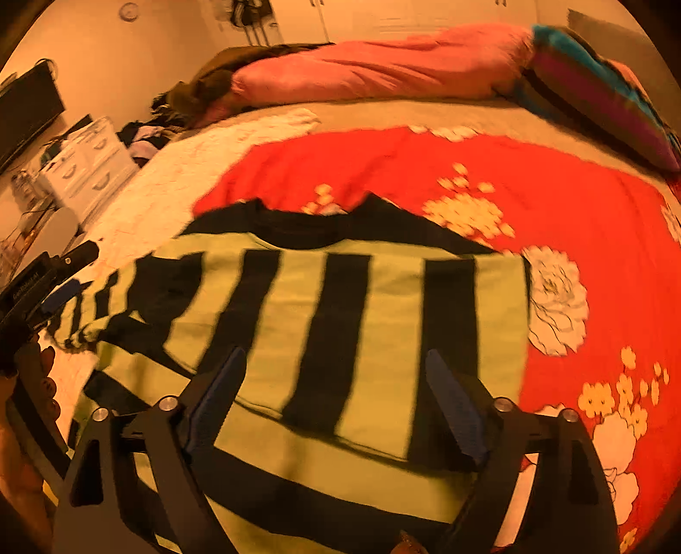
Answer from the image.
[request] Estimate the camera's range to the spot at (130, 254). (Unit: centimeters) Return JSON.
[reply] {"answer_cm": 35.5}
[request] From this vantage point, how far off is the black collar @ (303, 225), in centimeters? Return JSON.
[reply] {"answer_cm": 26.9}
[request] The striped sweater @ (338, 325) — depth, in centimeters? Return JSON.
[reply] {"answer_cm": 20.0}
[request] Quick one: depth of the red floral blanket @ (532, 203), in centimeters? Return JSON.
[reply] {"answer_cm": 24.0}
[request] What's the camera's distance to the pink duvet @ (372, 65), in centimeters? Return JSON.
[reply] {"answer_cm": 50.9}
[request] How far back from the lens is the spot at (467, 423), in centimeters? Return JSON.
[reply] {"answer_cm": 7.1}
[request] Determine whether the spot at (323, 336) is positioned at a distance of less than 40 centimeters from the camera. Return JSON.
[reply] {"answer": true}
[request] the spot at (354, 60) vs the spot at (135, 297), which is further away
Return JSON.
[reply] {"answer": "spot at (354, 60)"}
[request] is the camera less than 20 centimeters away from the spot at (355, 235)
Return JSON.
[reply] {"answer": false}
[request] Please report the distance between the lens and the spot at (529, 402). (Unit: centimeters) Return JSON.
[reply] {"answer_cm": 13.5}
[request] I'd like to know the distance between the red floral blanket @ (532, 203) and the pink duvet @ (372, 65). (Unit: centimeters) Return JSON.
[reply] {"answer_cm": 54.1}
